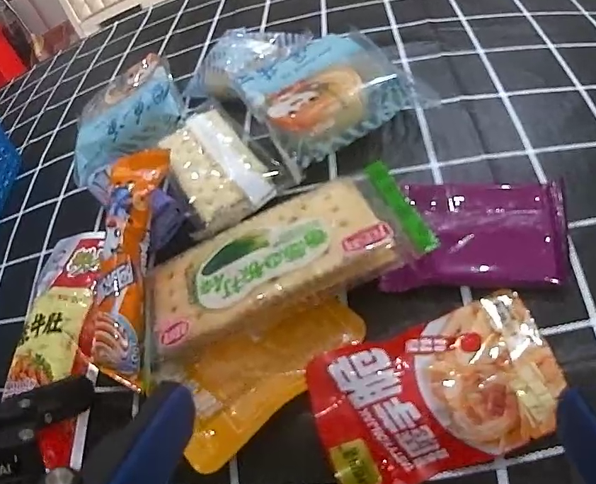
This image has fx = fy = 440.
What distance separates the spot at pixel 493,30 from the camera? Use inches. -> Maybe 10 inches.
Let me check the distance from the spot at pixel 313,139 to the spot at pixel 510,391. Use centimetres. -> Estimated: 13 centimetres.
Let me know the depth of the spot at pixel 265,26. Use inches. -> Depth: 12 inches.
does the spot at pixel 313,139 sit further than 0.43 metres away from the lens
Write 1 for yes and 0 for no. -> 0
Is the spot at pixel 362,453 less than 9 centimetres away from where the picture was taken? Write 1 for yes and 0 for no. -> 0
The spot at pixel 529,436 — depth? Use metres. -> It's about 0.12 metres away.
